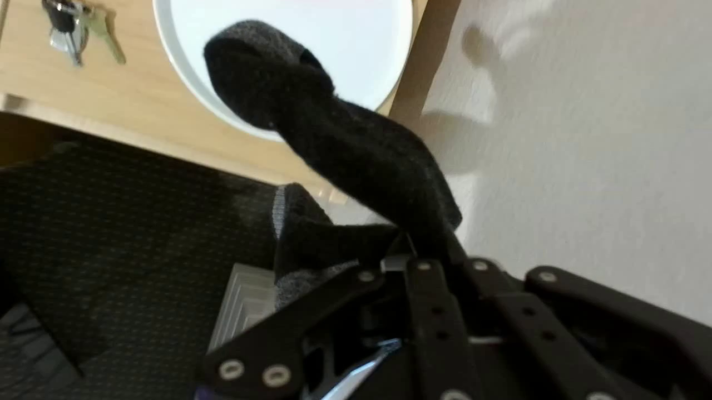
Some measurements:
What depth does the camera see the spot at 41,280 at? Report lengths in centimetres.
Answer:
103.7 cm
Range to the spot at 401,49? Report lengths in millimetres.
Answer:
466 mm
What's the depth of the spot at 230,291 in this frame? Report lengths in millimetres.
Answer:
1004 mm
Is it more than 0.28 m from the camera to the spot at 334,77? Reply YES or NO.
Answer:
YES
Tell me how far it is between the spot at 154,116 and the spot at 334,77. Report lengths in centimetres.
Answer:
19.0 cm
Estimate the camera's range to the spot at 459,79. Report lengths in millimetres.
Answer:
539 mm
